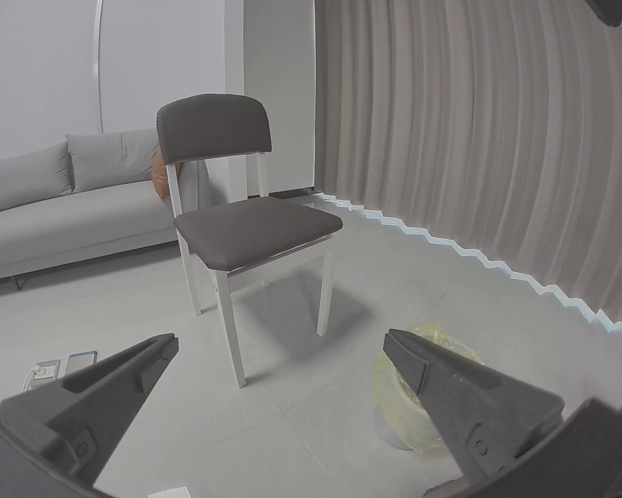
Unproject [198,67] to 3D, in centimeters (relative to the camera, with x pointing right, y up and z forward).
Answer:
(-70.0, 118.8, 108.3)

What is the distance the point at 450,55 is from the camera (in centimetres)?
104.1

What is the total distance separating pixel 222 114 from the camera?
0.61 meters

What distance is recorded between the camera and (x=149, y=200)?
0.94 m

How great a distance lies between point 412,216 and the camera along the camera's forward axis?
1693 mm

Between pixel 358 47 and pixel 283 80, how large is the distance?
0.77 metres

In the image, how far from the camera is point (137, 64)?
1048 millimetres

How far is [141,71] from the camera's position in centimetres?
109.2

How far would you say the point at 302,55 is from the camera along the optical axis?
181.9cm

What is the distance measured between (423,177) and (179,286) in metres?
1.71

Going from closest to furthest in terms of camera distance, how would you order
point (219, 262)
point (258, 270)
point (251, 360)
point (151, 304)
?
point (219, 262), point (258, 270), point (251, 360), point (151, 304)

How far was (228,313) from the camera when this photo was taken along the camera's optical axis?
18.67 inches

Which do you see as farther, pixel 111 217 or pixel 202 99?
pixel 111 217

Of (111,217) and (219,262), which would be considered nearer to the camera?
(219,262)

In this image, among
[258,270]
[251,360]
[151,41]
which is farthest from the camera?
[151,41]

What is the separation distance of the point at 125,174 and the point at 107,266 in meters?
0.61

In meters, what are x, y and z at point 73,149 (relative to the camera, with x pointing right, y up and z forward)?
(-1.485, 0.600, 0.863)

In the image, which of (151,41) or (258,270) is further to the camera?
(151,41)

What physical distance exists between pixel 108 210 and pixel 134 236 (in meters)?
0.20

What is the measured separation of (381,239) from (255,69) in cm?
180.6

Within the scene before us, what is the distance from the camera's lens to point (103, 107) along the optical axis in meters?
1.04

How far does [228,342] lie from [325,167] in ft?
7.00

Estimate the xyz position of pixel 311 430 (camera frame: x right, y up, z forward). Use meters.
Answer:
(0.016, -0.471, 0.514)
